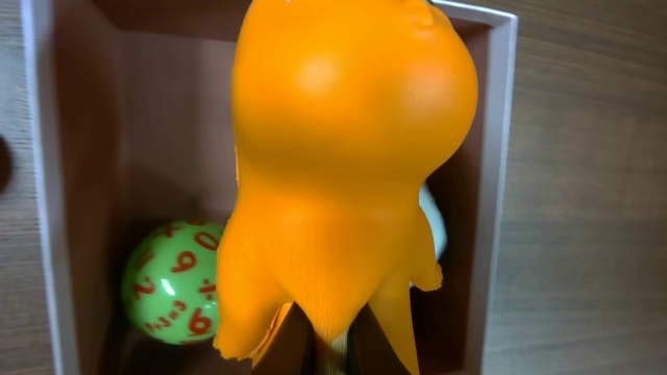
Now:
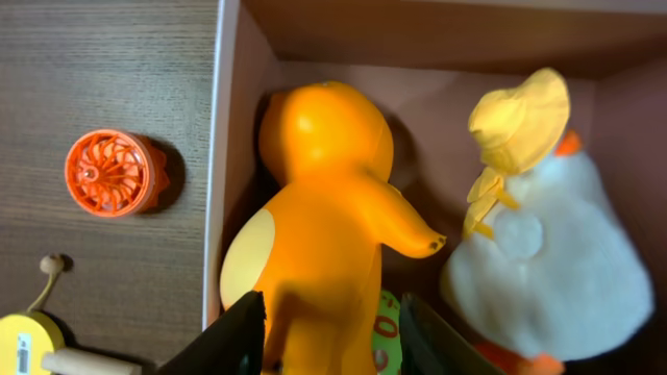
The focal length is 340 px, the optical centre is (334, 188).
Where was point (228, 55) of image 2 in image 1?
[43, 27]
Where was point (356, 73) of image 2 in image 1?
[207, 49]
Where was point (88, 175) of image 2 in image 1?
out of view
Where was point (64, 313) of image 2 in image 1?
out of view
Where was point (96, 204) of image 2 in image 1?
out of view
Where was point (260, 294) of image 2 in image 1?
on the gripper
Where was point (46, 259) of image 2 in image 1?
out of view
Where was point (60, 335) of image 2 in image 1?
out of view
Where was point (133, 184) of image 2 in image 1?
out of view
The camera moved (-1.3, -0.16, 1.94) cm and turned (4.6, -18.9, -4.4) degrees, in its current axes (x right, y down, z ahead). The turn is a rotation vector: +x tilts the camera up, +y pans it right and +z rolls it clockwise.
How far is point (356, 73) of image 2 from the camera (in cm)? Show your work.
Match in image 1: (207, 49)
Lens distortion: small
With the camera's turn undone = (207, 49) rotated by (-4.6, 18.9, 4.4) degrees = (335, 83)
Parallax in x = 335 − 356 = -21 px
Pixels from centre = 335 − 334 = 1 px
Depth = (focal length × move right − pixels from centre × move ahead) ÷ parallax = (340 × (-1.3) − 1 × 1.94) ÷ (-21) = (-442 − 1.94) ÷ (-21) = -443.94 ÷ (-21) = 21.1 cm
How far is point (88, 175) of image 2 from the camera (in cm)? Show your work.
Match in image 1: out of view, so can't triangulate
Estimated depth ≈ 18.3 cm
